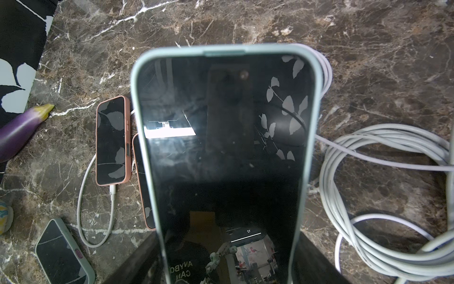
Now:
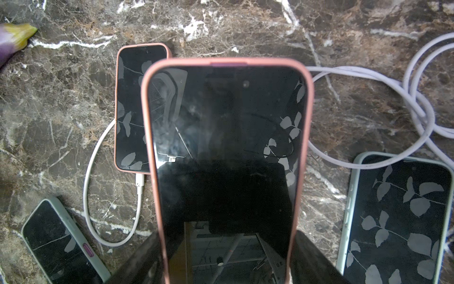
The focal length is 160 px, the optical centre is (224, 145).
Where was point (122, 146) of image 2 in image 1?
[101, 168]
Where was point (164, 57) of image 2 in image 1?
[124, 103]
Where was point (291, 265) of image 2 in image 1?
on the gripper
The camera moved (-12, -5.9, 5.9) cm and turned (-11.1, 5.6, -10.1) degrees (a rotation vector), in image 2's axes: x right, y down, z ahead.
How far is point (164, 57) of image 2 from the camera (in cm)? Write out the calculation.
In image 1: (124, 103)
Lens distortion: small, but non-square pixels can throw off triangulation
Estimated depth ≈ 19.5 cm
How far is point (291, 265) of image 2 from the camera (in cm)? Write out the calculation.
In image 1: it moves with the camera, so can't triangulate
Estimated depth ≈ 8.8 cm
